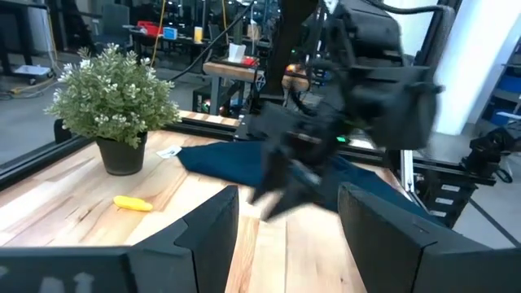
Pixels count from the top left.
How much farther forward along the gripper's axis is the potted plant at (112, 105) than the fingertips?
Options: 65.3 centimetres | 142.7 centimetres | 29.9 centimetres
29.9 centimetres
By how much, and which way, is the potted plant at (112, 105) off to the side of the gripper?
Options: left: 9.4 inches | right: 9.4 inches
left: 9.4 inches
